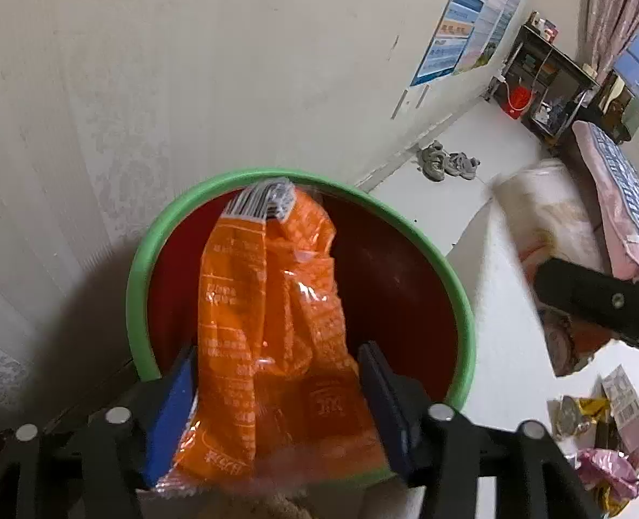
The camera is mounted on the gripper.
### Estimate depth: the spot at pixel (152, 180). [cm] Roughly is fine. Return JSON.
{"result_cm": 29}

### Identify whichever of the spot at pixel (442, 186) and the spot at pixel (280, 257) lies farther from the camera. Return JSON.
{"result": "spot at pixel (442, 186)"}

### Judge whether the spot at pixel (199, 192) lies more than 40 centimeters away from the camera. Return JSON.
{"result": false}

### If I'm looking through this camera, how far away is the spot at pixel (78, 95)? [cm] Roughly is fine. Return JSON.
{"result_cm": 16}

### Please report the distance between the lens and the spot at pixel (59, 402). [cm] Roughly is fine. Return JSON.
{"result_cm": 36}

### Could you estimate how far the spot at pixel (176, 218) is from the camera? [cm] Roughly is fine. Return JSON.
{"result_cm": 21}

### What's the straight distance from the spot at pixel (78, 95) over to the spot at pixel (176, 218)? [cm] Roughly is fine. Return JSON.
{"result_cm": 12}

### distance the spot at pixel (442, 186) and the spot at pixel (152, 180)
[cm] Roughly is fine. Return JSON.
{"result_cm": 112}

